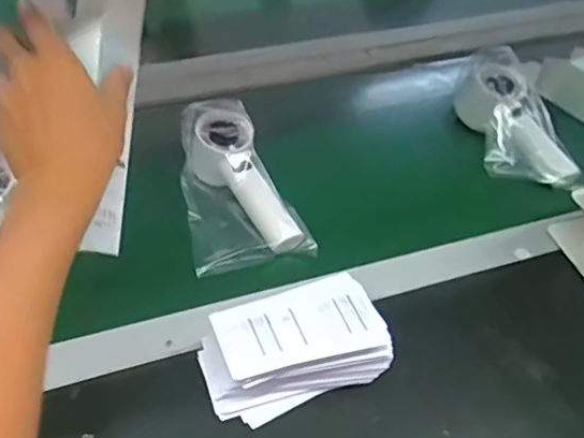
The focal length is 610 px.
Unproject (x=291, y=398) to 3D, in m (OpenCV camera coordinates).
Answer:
(-0.001, 0.134, 0.453)

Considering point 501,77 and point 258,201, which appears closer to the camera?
point 258,201

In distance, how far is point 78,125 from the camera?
36.7 centimetres

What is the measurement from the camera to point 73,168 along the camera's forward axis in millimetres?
349

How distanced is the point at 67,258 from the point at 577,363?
1.456 ft

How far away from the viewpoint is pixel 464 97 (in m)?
0.768

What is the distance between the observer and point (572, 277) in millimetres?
612

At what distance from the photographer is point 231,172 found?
595 mm

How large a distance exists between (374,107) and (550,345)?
0.488 meters

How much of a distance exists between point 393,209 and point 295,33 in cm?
42.9

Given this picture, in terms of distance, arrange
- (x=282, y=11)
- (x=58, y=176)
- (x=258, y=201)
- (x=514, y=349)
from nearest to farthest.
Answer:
(x=58, y=176)
(x=514, y=349)
(x=258, y=201)
(x=282, y=11)

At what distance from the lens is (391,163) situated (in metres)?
0.956

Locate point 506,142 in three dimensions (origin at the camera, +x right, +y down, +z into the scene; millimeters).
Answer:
(230, -82, 705)

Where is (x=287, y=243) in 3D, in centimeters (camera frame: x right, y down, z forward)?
(-0.6, 2.3, 57.0)

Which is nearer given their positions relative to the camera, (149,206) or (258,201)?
(258,201)

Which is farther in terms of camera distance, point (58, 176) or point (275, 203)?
point (275, 203)

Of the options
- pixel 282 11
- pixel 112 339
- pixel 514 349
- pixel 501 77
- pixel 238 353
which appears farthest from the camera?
pixel 282 11

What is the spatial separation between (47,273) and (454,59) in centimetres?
65.4

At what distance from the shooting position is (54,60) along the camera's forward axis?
14.81 inches

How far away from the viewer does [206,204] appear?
1.954 ft

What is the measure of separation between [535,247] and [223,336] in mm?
346

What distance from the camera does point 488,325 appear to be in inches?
21.53

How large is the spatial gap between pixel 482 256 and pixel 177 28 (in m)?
0.917
